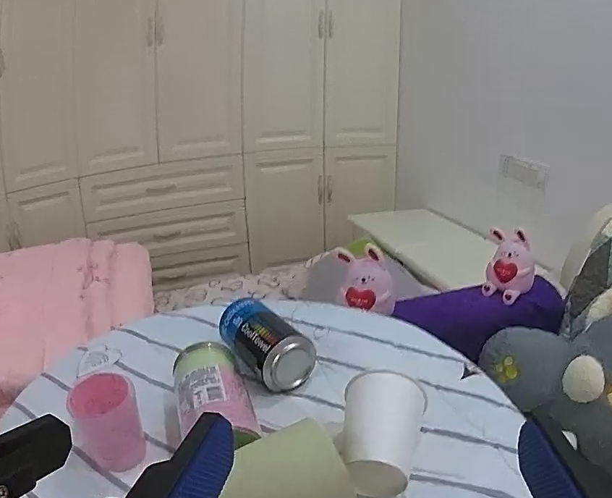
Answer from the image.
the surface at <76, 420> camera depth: 32 cm
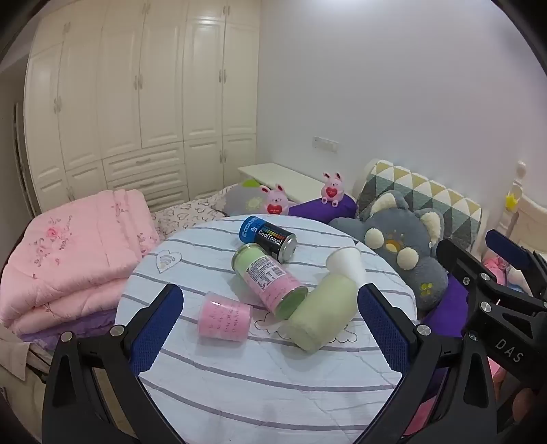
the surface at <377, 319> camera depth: 8 cm
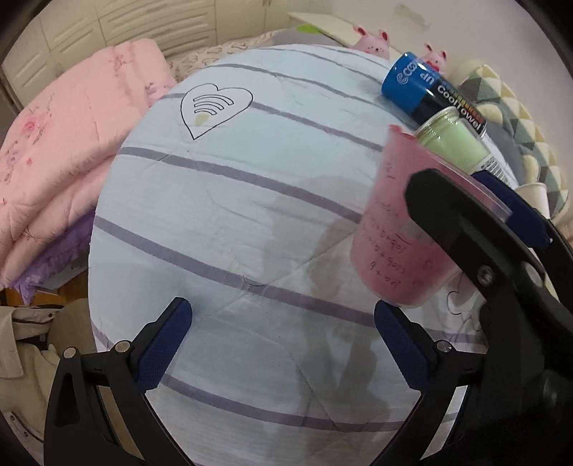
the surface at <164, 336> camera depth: 8 cm
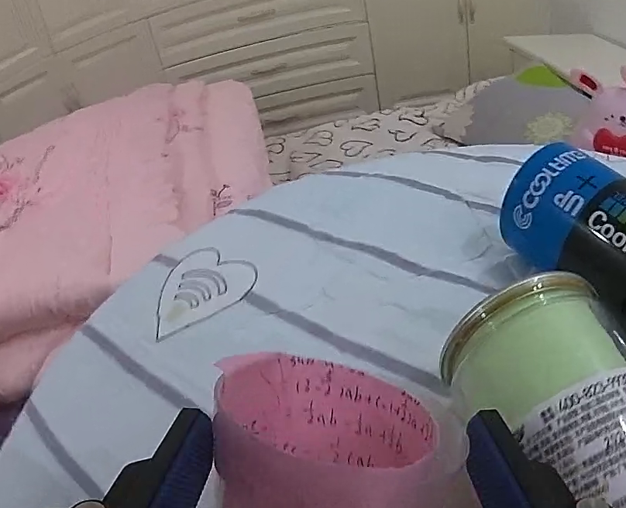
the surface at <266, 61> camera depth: 169 cm
